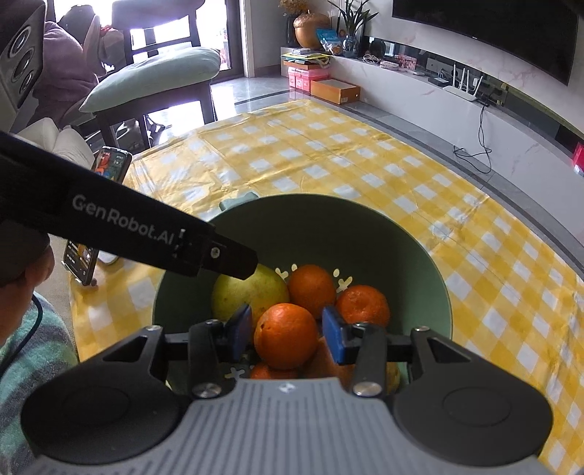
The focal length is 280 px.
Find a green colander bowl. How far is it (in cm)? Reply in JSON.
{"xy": [365, 227], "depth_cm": 22.2}
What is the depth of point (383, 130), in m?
1.40
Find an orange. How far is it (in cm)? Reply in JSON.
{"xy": [287, 334], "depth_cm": 15.8}
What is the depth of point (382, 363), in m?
0.07
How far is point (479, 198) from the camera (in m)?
0.36
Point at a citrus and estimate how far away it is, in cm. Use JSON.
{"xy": [248, 292], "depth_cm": 18.9}
